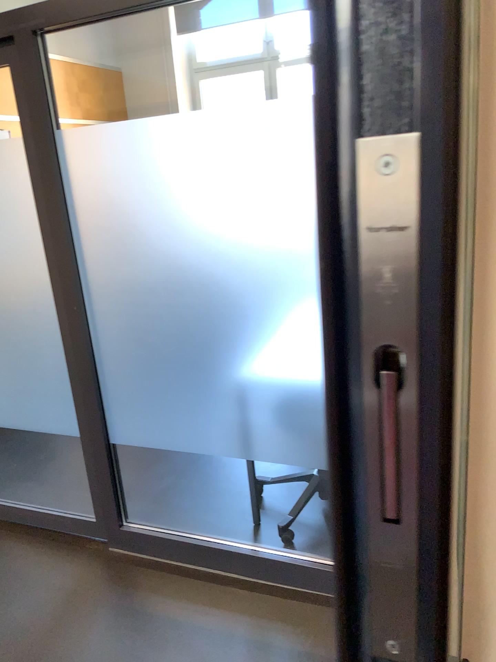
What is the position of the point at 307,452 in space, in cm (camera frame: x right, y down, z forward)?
(21, 46, 196)

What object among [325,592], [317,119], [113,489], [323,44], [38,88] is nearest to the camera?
[323,44]

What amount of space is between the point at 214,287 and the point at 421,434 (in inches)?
63.8

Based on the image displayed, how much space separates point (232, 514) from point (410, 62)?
2.55m

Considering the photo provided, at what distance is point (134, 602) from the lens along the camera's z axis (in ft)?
6.90

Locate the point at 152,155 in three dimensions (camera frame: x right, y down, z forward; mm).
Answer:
(-315, -562, 1838)

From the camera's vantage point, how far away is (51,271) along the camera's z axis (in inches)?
83.1

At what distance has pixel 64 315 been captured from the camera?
2.17 metres

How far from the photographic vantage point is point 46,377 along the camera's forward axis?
2.38 m

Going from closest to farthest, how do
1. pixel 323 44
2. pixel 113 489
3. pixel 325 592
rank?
1. pixel 323 44
2. pixel 325 592
3. pixel 113 489

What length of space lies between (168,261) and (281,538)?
1.29 metres

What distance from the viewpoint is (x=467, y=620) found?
128 cm

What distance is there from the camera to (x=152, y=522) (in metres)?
2.58

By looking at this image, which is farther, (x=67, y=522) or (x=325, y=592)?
(x=67, y=522)

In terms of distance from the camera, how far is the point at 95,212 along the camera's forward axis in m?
1.99

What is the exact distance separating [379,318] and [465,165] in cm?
9

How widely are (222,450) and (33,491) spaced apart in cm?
137

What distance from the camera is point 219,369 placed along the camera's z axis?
6.55 feet

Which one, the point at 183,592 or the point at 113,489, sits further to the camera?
the point at 113,489

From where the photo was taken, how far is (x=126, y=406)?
221cm

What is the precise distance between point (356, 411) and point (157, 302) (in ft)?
5.74

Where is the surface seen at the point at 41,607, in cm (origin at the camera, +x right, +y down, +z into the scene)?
(-79, 109, 212)

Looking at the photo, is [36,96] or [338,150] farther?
[36,96]
